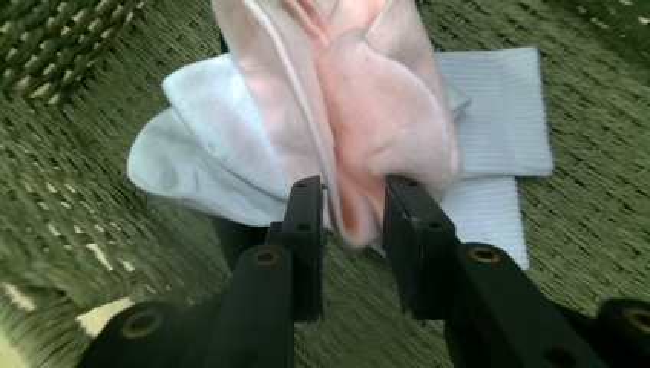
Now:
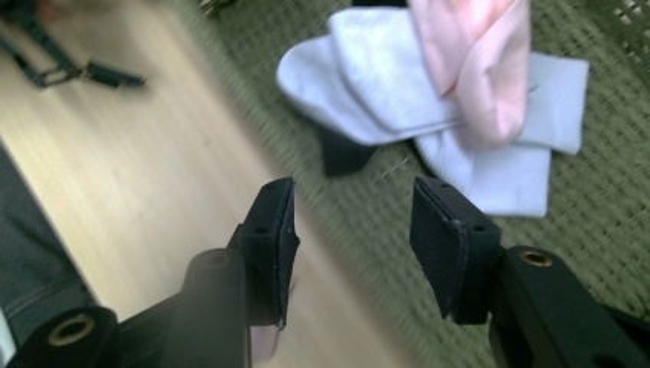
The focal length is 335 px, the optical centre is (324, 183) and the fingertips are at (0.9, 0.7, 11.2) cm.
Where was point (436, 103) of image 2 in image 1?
[335, 157]
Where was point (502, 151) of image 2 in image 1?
[452, 193]
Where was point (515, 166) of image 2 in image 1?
[474, 208]
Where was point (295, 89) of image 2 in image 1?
[156, 180]
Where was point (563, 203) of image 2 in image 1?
[551, 241]
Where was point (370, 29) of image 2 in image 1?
[225, 83]
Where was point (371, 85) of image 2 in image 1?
[243, 156]
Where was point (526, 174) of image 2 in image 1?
[490, 215]
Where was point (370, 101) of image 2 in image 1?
[249, 176]
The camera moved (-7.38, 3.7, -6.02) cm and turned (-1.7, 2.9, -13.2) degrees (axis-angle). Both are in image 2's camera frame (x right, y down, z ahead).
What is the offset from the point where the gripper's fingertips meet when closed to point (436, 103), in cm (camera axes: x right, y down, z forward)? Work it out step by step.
Same point in image 1: (335, 157)
Lens distortion: small
Without the rotation = (335, 157) rotated by (1.7, -2.9, 13.2) degrees = (325, 148)
Disparity in x = 325 - 436 = -111 px
Pixels from centre = 325 - 324 = 1 px
Depth = (focal length * move right - pixels from centre * move ahead) / disparity = (335 * (-7.38) - 1 * (-6.02)) / (-111) = (-2472.3 - (-6.02)) / (-111) = -2466.28 / (-111) = 22.2 cm
Right of the camera = (x - centre x) * depth / focal length = (436 - 324) * 22.2 / 335 = 7.4 cm
Down from the camera = (y - centre y) * depth / focal length = (103 - 183) * 22.2 / 335 = -5.3 cm
From the fingertips = (right, down, depth) - fingertips = (7.4, -5.3, 22.2) - (0.9, 0.7, 11.2) = (6.5, -6.0, 11.0) cm
Between the fingers? no
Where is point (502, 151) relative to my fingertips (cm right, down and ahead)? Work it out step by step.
Same point in image 1: (452, 193)
Lens distortion: small
Without the rotation = (452, 193) rotated by (1.7, -2.9, 13.2) degrees = (428, 210)
Disparity in x = 428 - 502 = -74 px
Pixels from centre = 428 - 324 = 104 px
Depth = (focal length * move right - pixels from centre * move ahead) / disparity = (335 * (-7.38) - 104 * (-6.02)) / (-74) = (-2472.3 - (-626.08)) / (-74) = -1846.22 / (-74) = 24.9 cm
Right of the camera = (x - centre x) * depth / focal length = (502 - 324) * 24.9 / 335 = 13.2 cm
Down from the camera = (y - centre y) * depth / focal length = (151 - 183) * 24.9 / 335 = -2.4 cm
From the fingertips = (right, down, depth) - fingertips = (13.2, -2.4, 24.9) - (0.9, 0.7, 11.2) = (12.3, -3.1, 13.7) cm
Between the fingers? no
